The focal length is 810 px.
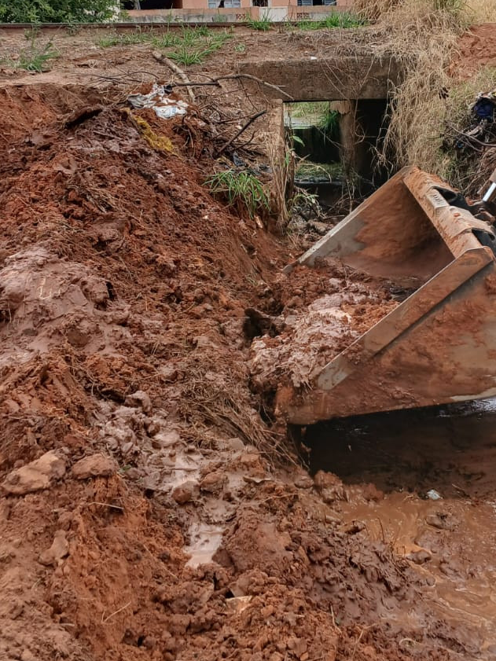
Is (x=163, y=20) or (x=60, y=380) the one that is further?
(x=163, y=20)

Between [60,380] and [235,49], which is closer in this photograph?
[60,380]

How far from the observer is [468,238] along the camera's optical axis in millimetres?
3672

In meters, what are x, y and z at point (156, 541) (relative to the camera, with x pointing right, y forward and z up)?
(-0.32, 3.01, -0.74)

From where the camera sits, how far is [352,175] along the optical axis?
1064cm

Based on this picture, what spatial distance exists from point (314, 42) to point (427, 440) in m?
6.84

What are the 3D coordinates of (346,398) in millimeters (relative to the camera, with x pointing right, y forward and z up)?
(443, 3650, -299)

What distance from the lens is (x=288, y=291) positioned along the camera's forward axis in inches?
190

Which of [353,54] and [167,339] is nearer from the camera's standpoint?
[167,339]

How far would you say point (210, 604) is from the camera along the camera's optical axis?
9.11 feet

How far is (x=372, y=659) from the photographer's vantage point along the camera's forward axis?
8.81ft

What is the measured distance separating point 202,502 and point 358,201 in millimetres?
7509

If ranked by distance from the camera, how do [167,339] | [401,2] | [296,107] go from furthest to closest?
[296,107]
[401,2]
[167,339]

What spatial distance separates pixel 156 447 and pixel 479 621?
148 cm

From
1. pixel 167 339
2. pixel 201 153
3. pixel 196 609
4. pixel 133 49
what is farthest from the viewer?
pixel 133 49

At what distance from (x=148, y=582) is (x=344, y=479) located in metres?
1.55

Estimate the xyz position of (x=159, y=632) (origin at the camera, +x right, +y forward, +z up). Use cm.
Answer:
(-26, 266, -93)

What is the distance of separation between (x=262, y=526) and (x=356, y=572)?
0.40 meters

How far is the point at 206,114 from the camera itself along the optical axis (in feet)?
23.8

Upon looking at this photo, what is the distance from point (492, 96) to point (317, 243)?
4.23 metres

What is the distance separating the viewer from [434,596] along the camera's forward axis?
10.8 feet

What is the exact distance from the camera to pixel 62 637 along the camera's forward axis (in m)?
2.34

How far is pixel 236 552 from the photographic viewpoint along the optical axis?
3017 millimetres
